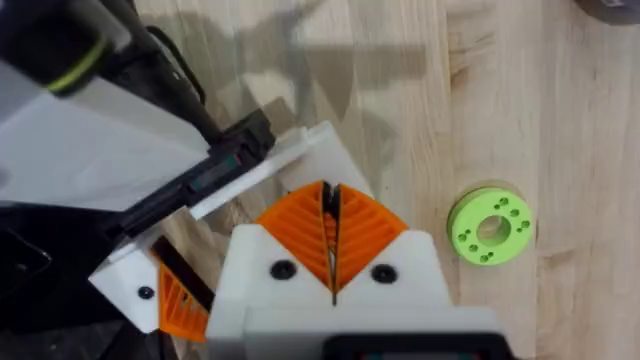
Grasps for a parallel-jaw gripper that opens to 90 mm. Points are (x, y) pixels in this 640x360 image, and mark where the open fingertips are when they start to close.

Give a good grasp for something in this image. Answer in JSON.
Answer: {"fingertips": [[432, 212], [494, 222]]}

